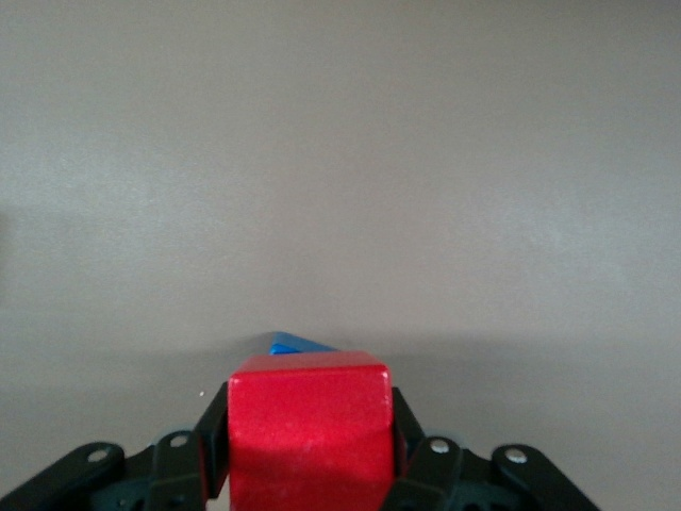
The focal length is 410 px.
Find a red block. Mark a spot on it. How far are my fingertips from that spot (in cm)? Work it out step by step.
Where the fingertips would meet: pixel (316, 407), depth ~ 16.4 cm
Red block: pixel (311, 414), depth ~ 12.5 cm
Forward = object depth - fingertip depth = 12.5 - 16.4 = -3.9 cm
Right of the fingertips ~ 0.1 cm
Down from the fingertips ~ -1.2 cm
Distance = sqrt(forward**2 + right**2 + down**2) = sqrt((-3.9)**2 + 0.1**2 + (-1.2)**2) = 4.1 cm
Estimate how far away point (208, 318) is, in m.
0.227
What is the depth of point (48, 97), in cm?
22.4
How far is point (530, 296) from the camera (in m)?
0.246
